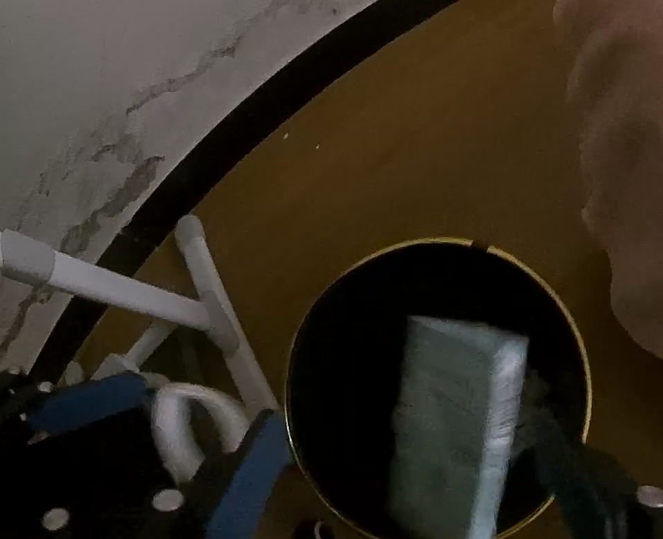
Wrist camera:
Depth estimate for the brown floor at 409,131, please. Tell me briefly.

Roughly 660 mm.

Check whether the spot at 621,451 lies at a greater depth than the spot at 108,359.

No.

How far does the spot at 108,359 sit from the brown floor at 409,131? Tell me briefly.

Looks like 610 mm.

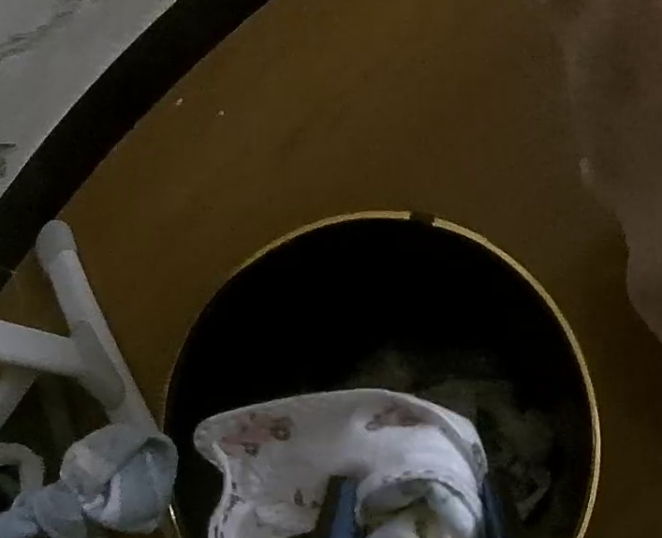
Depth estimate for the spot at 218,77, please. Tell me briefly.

Roughly 745 mm.

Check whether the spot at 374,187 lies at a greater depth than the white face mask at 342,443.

Yes.

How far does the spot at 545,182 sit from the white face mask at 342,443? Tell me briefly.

Looks like 467 mm.

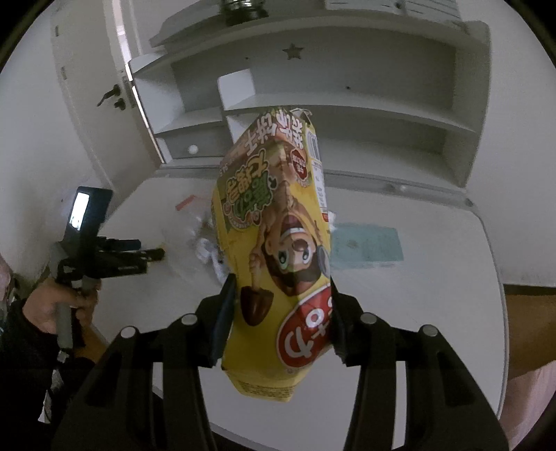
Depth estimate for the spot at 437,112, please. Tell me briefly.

Roughly 281 mm.

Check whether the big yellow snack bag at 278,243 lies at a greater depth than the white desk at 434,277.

No.

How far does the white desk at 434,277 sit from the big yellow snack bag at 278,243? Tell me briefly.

Looks like 229 mm.

